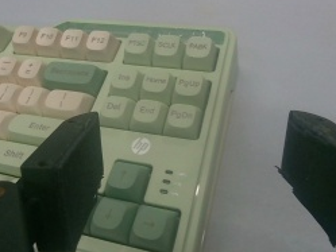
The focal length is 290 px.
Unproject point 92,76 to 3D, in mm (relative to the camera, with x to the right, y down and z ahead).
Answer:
(-44, -29, 171)

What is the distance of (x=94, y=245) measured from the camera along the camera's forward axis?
12.6cm

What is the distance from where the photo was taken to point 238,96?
19.6cm

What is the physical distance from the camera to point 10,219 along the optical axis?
0.198 ft

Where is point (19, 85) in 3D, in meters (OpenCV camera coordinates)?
(-0.093, -0.025, 0.184)

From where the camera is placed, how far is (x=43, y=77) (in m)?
0.177

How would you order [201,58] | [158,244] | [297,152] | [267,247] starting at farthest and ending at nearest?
1. [201,58]
2. [267,247]
3. [158,244]
4. [297,152]

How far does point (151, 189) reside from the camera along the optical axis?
0.137m

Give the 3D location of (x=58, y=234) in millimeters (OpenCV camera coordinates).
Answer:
(-27, 27, 73)

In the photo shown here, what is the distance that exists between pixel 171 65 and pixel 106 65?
4.2cm

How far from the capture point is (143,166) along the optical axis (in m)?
0.142

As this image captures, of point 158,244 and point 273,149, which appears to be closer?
point 158,244

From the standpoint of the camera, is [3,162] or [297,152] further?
[3,162]

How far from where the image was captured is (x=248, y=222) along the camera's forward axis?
149 millimetres

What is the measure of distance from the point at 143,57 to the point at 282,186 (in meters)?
0.108

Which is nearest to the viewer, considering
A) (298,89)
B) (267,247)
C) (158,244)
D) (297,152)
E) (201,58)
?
(297,152)

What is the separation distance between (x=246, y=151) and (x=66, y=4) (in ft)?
0.745

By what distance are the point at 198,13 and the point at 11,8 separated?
18.9 cm

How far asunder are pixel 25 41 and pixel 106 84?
69 millimetres

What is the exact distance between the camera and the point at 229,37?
7.21 inches

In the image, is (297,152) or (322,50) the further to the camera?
(322,50)

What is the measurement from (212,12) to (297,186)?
0.194m

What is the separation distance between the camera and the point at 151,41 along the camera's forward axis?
17.7 centimetres
